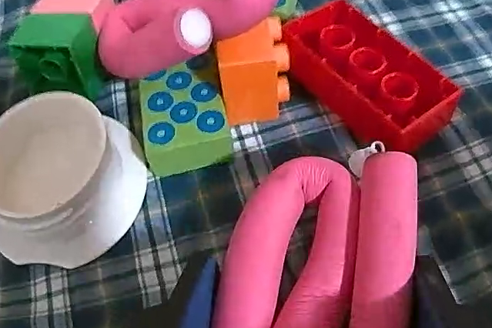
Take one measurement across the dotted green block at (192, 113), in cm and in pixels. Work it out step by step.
Physical size ≈ 2.8 cm
Edge pixels: (142, 125), (223, 106)
Apparent size = sqrt((223 - 142)^2 + (125 - 106)^2) = 83 px
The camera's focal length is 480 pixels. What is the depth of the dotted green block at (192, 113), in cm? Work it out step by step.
Distance = focal length * physical size / apparent size = 480 * 2.8 / 83 = 16.2 cm
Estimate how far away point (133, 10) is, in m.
0.167
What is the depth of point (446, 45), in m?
0.203
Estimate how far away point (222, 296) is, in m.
0.108
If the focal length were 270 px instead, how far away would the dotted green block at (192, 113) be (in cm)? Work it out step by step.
Distance = focal length * physical size / apparent size = 270 * 2.8 / 83 = 9.1 cm
